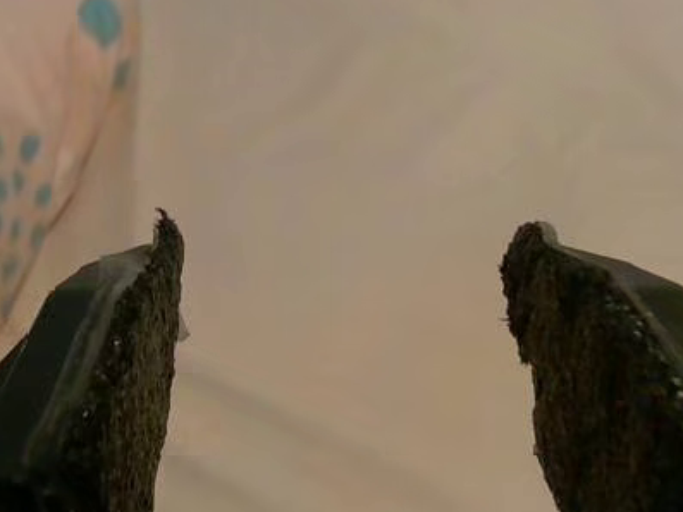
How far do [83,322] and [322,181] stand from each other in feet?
1.211

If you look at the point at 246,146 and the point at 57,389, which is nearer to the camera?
the point at 57,389

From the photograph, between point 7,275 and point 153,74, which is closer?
point 7,275

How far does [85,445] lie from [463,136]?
429mm

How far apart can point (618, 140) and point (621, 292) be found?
419 mm

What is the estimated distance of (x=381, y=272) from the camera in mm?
391

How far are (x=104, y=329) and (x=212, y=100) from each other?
43.5 cm

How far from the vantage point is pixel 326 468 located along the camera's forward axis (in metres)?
0.318

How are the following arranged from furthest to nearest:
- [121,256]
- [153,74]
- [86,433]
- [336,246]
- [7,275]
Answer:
[153,74], [336,246], [7,275], [121,256], [86,433]

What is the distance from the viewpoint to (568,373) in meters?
0.091

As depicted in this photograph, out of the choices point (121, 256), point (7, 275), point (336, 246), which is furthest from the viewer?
point (336, 246)

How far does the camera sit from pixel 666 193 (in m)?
0.435

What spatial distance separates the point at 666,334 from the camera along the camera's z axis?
0.250ft

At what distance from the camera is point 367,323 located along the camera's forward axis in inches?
14.50

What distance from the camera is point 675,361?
0.238 ft

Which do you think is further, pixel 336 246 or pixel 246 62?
pixel 246 62

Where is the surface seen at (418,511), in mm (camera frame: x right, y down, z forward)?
(31, 106, 309)

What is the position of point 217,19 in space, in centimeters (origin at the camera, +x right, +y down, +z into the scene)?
(-10.1, -19.3, 55.7)

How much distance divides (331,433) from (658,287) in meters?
0.260

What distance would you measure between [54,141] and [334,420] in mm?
212

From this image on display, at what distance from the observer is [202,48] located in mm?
527

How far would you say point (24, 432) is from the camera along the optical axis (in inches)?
2.40

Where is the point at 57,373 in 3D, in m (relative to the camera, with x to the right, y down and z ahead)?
(-0.027, 0.011, 0.067)
